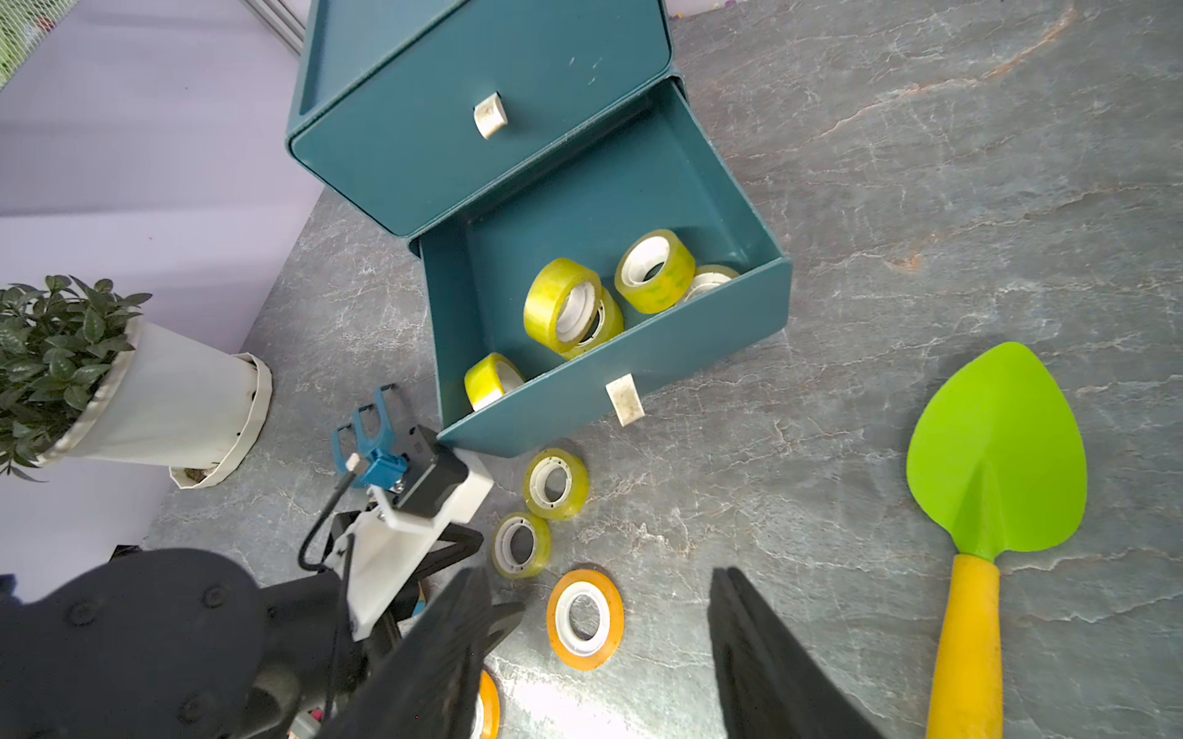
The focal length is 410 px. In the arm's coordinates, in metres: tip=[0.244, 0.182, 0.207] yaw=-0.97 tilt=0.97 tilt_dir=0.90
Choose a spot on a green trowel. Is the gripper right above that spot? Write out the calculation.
Green trowel: pixel (996, 460)
Spot straight below the gripper: (718, 582)
Gap right in the image ≈ 0.153 m
Gap up in the image ≈ 0.057 m
Image right, in the arm's axes = (cos(yaw), sin(yaw)) = (cos(-0.97), sin(-0.97)) = (0.565, -0.825)
Image up, in the arm's axes = (-sin(yaw), cos(yaw)) = (0.825, 0.565)
Move = gap right × image right + gap up × image up = 0.153 × (0.565, -0.825) + 0.057 × (0.825, 0.565) = (0.133, -0.094) m
New position = tip + move = (0.244, 0.182) + (0.133, -0.094) = (0.377, 0.088) m
Length of the move = √(0.133² + (-0.094)²) = 0.163 m
Lined up (within 0.02 m)? 0.163 ≥ 0.02, so no
